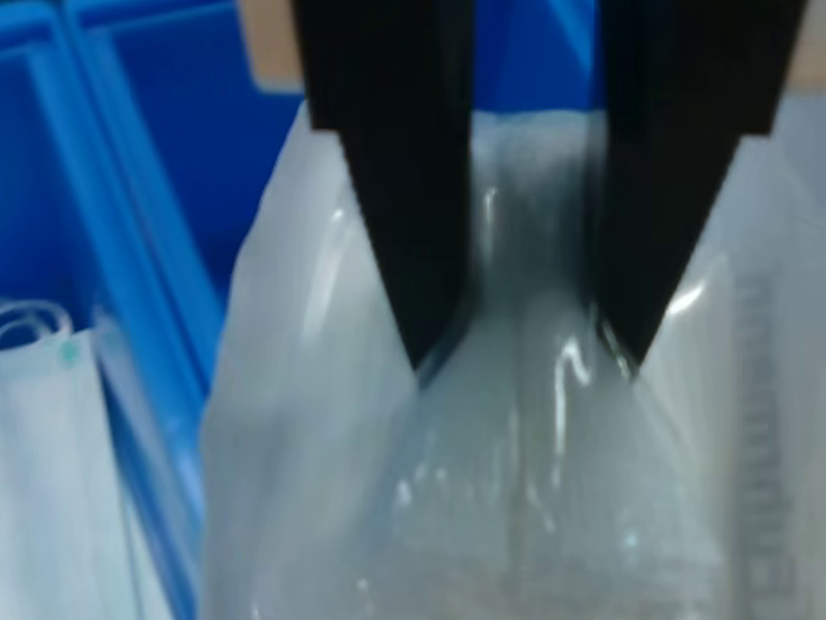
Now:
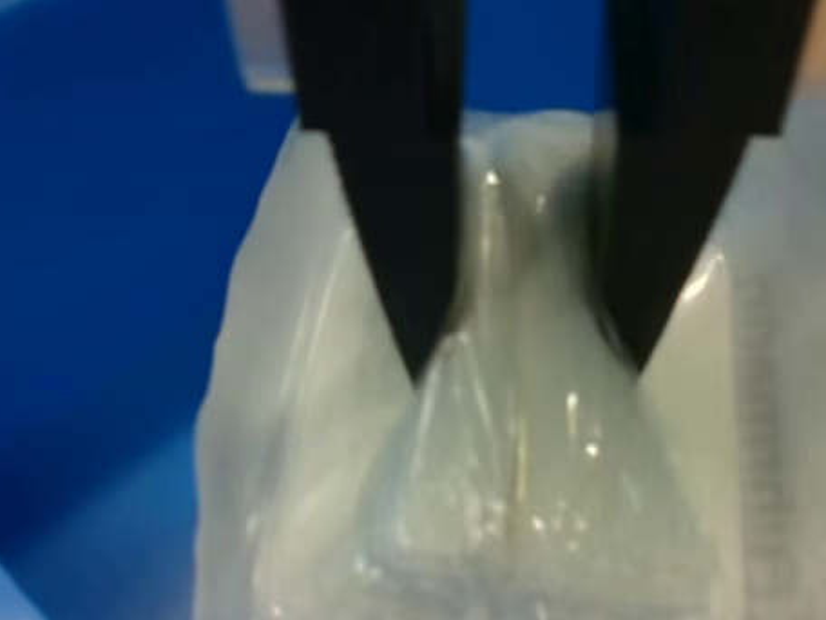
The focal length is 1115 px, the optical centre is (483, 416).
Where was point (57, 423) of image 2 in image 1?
[214, 238]
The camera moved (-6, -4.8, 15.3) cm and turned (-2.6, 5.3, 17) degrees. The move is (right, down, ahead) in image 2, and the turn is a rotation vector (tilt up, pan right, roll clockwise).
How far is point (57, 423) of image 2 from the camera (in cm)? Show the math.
Same point in image 1: (214, 238)
Lens distortion: small
Without the rotation = (214, 238) rotated by (2.6, -5.3, -17) degrees = (51, 286)
Disparity in y = 286 - 423 = -137 px
Pixels from centre = 286 - 416 = -130 px
Depth = (focal length * move down - pixels from centre * move ahead) / disparity = (1115 * (-4.8) - (-130) * 15.3) / (-137) = (-5352 - (-1989)) / (-137) = -3363 / (-137) = 24.5 cm
